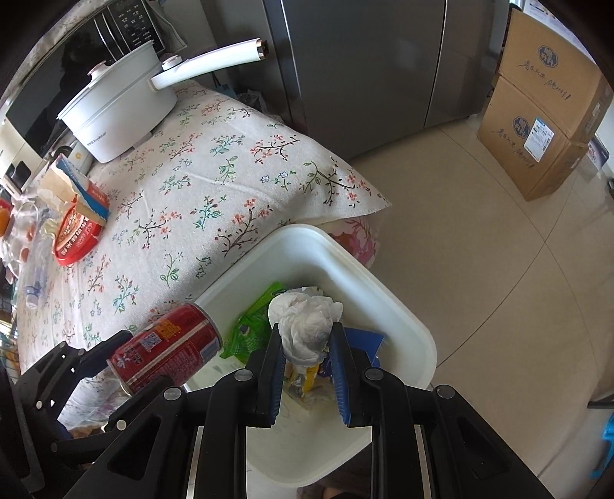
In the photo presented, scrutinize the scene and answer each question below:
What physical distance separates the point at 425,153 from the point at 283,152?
1.895 ft

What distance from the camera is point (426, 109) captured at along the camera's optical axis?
1.653 feet

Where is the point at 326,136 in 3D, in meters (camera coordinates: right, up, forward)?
(0.038, 0.287, 0.447)

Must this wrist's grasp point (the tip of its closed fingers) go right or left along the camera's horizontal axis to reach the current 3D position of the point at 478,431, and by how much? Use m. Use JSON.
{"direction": "right", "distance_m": 0.050}

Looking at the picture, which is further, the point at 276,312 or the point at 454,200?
the point at 454,200

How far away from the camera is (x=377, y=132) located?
1.658 ft

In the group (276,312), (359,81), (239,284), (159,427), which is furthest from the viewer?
(359,81)

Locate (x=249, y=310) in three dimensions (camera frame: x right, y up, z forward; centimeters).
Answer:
(-8.0, -5.5, 31.3)

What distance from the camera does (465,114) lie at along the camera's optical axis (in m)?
0.603

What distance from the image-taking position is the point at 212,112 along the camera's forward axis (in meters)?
0.301

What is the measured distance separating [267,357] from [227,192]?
18.4 centimetres

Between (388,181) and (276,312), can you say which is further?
(388,181)

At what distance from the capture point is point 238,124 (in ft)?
0.881

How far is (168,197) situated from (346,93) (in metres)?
0.380

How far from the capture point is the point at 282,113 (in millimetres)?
459

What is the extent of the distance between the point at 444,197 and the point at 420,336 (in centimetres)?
50.0

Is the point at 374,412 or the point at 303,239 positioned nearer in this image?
the point at 374,412

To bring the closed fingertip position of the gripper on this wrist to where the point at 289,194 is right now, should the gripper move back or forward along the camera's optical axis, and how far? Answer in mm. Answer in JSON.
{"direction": "forward", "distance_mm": 85}

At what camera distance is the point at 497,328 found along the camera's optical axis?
41.1cm

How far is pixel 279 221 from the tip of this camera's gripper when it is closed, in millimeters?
134

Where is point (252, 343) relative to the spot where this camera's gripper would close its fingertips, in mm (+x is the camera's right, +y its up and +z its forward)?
(-82, -69, 194)

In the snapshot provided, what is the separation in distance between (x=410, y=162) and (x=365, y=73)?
31.8 centimetres

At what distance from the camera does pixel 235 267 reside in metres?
0.236

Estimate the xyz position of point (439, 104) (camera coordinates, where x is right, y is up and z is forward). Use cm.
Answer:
(39.6, 50.1, 50.0)

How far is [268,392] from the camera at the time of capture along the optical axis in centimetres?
7.2

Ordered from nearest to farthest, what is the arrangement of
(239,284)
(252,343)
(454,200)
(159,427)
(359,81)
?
(159,427), (239,284), (252,343), (359,81), (454,200)
